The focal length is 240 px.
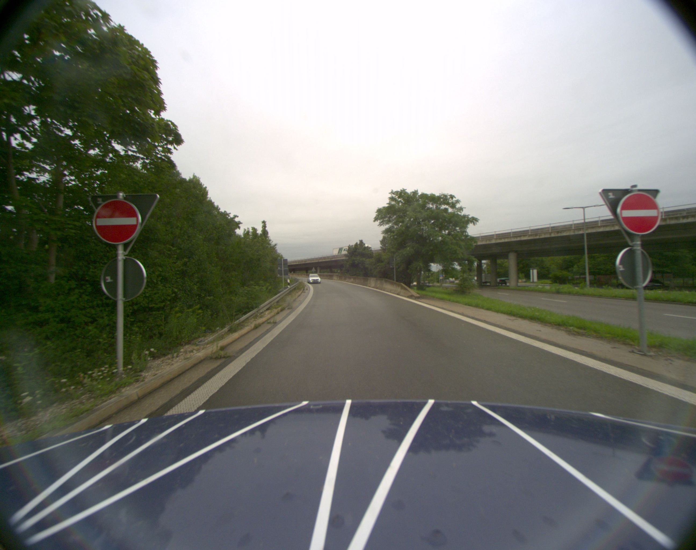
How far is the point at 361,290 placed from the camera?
2307cm

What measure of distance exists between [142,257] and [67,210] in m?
1.43

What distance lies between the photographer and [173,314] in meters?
6.37

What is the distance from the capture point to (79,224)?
13.7 feet

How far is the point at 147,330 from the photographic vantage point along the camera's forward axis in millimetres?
5736

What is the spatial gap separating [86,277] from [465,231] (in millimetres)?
21293

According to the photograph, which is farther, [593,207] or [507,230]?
[507,230]

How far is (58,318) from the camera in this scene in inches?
150

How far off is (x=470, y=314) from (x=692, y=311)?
1077 centimetres

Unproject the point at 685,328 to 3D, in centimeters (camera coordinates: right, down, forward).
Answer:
(1089, 165, 790)

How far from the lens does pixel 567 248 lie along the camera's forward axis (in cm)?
3990

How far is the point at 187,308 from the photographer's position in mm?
7159

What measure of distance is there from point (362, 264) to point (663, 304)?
32746 millimetres

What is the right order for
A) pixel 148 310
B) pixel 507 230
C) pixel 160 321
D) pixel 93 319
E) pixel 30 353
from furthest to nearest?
pixel 507 230
pixel 160 321
pixel 148 310
pixel 93 319
pixel 30 353

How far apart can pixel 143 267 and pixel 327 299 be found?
11464mm

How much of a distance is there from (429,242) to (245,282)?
15591mm

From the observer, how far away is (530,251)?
4397cm

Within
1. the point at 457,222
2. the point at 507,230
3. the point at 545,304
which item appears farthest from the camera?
the point at 507,230

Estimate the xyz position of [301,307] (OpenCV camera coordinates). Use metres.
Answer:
(-2.52, 1.59, 12.95)

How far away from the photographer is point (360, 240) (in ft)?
143

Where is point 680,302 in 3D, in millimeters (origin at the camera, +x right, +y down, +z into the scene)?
(17662, 1331, 13036)

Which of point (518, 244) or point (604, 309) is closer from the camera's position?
point (604, 309)

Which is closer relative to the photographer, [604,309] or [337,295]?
[604,309]
